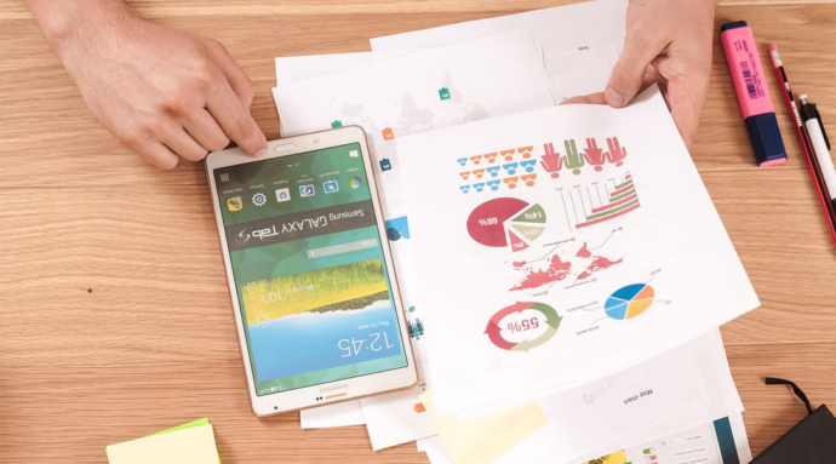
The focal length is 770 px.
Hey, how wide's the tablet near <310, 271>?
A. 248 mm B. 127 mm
B
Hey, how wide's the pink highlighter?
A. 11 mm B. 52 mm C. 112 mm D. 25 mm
D
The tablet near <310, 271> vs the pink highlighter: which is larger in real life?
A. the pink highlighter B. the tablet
B
